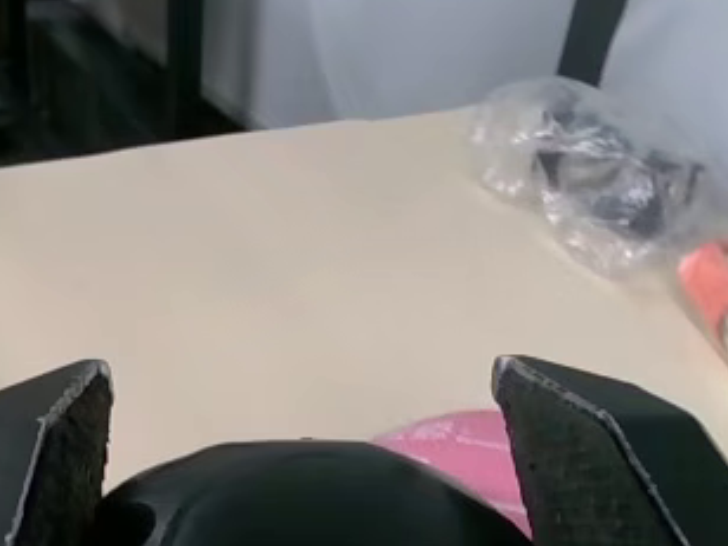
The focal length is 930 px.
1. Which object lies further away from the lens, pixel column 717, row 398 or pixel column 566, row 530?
pixel column 717, row 398
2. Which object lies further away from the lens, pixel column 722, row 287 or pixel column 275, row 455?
pixel column 722, row 287
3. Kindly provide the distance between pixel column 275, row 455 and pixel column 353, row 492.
roughly 0.008m
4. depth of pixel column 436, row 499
roughly 0.082m
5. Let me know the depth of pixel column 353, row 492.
roughly 0.079m
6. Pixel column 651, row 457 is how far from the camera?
roughly 0.072m
